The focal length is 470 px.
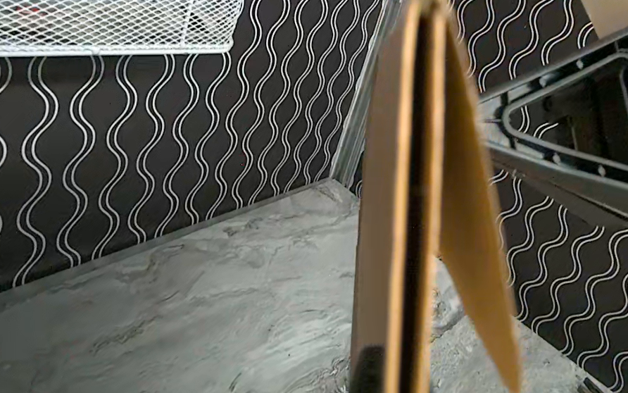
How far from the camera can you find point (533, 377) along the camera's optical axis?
66.7 cm

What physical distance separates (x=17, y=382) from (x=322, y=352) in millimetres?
296

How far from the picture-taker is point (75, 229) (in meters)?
0.642

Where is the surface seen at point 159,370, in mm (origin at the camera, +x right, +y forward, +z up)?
(-149, 555, -159)

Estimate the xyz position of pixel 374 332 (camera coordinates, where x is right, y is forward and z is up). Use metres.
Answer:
(0.012, 0.088, -0.022)

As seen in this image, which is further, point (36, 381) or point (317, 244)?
point (317, 244)

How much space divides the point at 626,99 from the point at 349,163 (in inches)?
33.29

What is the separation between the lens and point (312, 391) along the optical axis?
575mm

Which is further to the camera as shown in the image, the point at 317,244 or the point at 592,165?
the point at 317,244

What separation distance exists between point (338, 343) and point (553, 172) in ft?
1.700

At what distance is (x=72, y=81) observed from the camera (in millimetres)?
541

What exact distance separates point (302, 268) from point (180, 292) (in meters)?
0.172

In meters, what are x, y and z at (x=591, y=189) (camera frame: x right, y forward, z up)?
(0.098, 0.154, 0.002)

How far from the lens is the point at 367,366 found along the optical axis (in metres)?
0.086

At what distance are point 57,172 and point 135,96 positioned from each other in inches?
4.37

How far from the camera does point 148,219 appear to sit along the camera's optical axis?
715 mm

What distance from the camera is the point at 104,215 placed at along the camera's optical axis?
2.172 feet

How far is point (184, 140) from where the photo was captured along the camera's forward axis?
68.9 cm

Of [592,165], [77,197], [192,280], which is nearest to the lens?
[592,165]

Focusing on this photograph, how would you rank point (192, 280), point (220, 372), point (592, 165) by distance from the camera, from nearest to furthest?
1. point (592, 165)
2. point (220, 372)
3. point (192, 280)

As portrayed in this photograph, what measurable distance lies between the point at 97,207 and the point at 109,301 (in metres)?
0.111

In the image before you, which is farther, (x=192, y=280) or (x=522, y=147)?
(x=192, y=280)

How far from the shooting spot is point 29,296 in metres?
0.588
